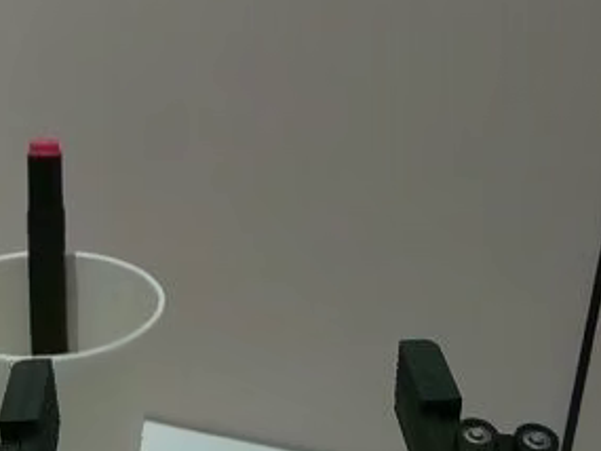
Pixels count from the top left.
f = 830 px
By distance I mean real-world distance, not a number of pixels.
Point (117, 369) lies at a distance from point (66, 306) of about 0.071 m.
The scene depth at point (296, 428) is 0.425 m.
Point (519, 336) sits 0.386 m from the camera.
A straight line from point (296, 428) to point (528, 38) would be 0.217 m long.
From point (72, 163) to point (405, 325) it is 0.174 m.
